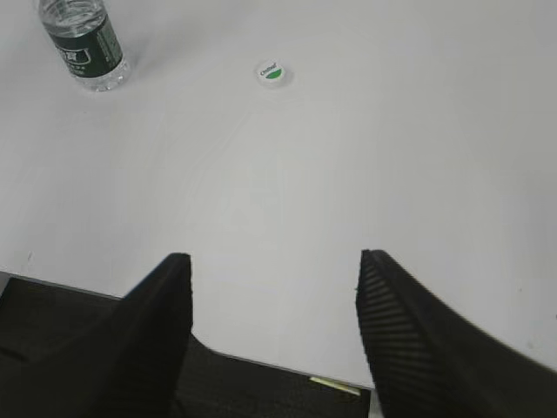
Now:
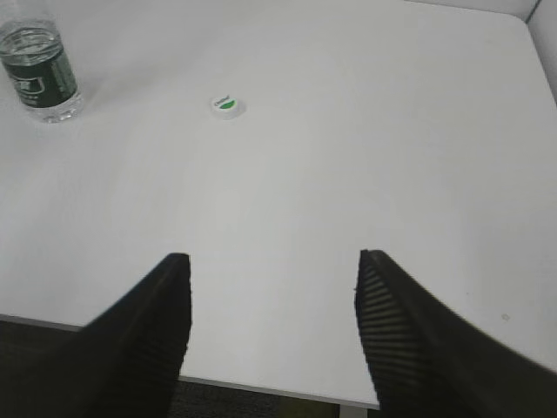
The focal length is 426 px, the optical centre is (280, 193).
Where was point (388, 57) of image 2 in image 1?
[453, 17]
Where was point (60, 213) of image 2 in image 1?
[110, 189]
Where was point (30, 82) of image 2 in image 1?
[76, 53]
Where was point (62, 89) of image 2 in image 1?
[108, 59]
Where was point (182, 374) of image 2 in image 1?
[224, 356]
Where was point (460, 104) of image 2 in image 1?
[531, 75]
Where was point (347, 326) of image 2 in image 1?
hidden
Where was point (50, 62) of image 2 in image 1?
[96, 32]
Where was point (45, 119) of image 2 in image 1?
[93, 88]
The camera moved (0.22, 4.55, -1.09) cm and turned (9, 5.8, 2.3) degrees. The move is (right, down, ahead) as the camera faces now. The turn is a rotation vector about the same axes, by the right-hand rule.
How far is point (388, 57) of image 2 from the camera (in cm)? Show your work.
Match in image 1: (453, 17)
Lens distortion: small
Corrected for the turn = (453, 17) rotated by (-9, -5.8, -2.3) degrees = (392, 90)
Parallax in y = 90 − 57 = 33 px
Pixels from centre = 90 − 193 = -103 px
Depth = (focal length × move down − pixels from centre × move ahead) ÷ parallax = (426 × 4.55 − (-103) × (-1.09)) ÷ 33 = (1938.3 − 112.27) ÷ 33 = 1826.03 ÷ 33 = 55.3 cm
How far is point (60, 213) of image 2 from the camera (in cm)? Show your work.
Match in image 1: (110, 189)
Lens distortion: small
Corrected for the turn = (110, 189) rotated by (-9, -5.8, -2.3) degrees = (56, 266)
Parallax in y = 266 − 213 = 53 px
Pixels from centre = 266 − 193 = 73 px
Depth = (focal length × move down − pixels from centre × move ahead) ÷ parallax = (426 × 4.55 − 73 × (-1.09)) ÷ 53 = (1938.3 − (-79.57)) ÷ 53 = 2017.87 ÷ 53 = 38.1 cm
